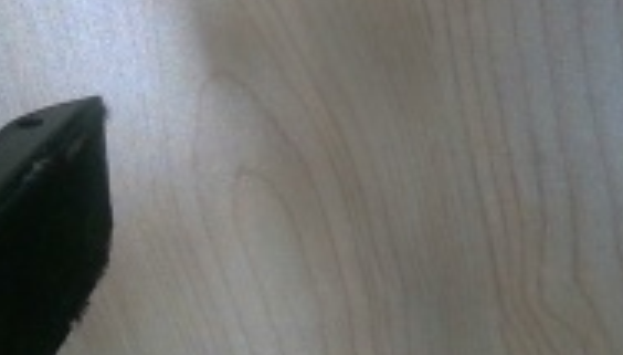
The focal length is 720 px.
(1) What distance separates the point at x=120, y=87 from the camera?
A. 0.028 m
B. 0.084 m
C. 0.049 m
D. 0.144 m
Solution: D
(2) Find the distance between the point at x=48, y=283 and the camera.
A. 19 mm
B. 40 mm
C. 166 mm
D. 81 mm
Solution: D
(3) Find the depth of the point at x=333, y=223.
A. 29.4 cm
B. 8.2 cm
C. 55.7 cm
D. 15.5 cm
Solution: D
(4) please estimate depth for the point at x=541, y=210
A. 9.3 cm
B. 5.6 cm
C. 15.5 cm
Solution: C
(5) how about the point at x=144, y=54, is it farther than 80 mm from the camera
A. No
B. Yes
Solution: B
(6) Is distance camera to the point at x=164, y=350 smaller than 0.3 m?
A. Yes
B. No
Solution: A
